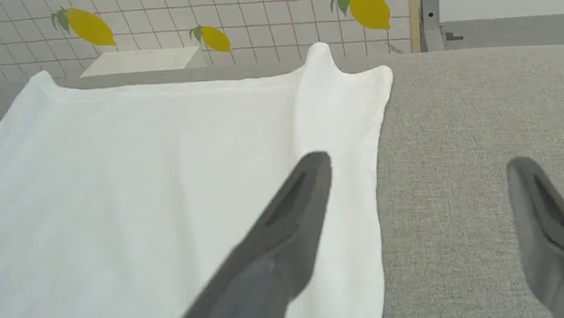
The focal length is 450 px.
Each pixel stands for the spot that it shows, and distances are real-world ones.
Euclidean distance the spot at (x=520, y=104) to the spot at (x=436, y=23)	77.3 cm.
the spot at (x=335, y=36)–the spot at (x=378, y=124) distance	65.4 cm.
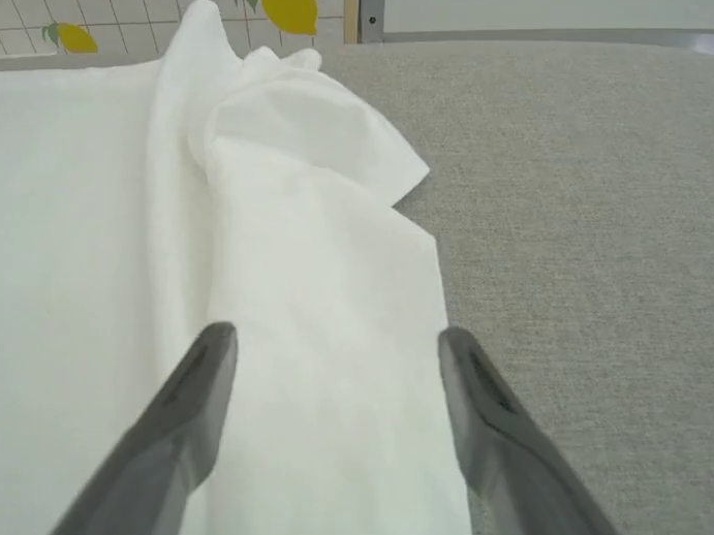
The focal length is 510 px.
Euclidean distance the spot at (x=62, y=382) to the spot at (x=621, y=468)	16.2 cm.
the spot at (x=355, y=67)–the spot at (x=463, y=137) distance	9.2 cm.
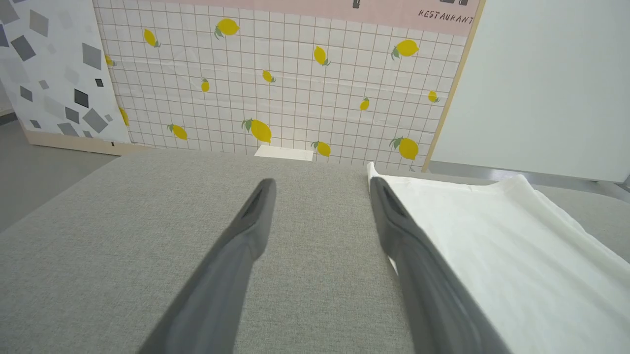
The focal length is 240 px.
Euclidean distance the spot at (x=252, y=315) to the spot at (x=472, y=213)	33.2 cm.
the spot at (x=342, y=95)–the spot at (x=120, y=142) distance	100.3 cm.
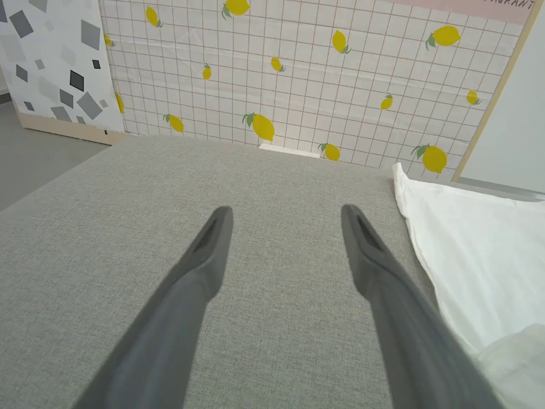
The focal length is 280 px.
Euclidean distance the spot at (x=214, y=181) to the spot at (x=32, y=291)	22.3 cm.
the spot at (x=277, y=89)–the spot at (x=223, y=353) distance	85.4 cm.
